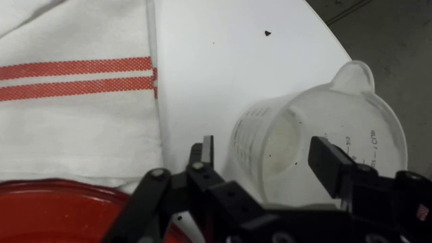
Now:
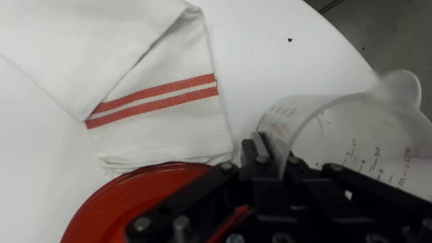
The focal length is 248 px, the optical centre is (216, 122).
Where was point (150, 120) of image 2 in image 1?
[40, 111]
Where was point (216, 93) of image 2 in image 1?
[150, 86]
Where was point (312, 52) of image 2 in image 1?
[295, 55]
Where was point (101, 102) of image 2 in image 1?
out of view
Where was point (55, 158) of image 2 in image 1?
out of view
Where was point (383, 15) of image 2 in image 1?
[377, 54]
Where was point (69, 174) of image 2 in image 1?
out of view
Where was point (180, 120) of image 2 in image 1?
[89, 118]
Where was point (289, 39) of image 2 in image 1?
[267, 33]
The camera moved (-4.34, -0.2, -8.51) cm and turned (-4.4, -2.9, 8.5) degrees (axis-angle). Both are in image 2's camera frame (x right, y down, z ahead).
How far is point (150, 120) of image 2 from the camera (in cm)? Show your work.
In image 1: (40, 111)
Lens distortion: small
Corrected for the turn = (40, 111) rotated by (4.4, 2.9, -8.5) degrees = (57, 117)
Shift in x = 57 − 150 = -93 px
Pixels from centre = 57 − 216 = -159 px
Depth = (focal length × move right − pixels from centre × move ahead) ÷ shift = (248 × (-4.34) − (-159) × (-8.51)) ÷ (-93) = (-1076.32 − 1353.09) ÷ (-93) = -2429.41 ÷ (-93) = 26.1 cm
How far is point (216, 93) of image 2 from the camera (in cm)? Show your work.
In image 1: (150, 86)
Lens distortion: small
Corrected for the turn = (150, 86) rotated by (4.4, 2.9, -8.5) degrees = (157, 76)
Shift in x = 157 − 216 = -59 px
Pixels from centre = 157 − 216 = -59 px
Depth = (focal length × move right − pixels from centre × move ahead) ÷ shift = (248 × (-4.34) − (-59) × (-8.51)) ÷ (-59) = (-1076.32 − 502.09) ÷ (-59) = -1578.41 ÷ (-59) = 26.8 cm
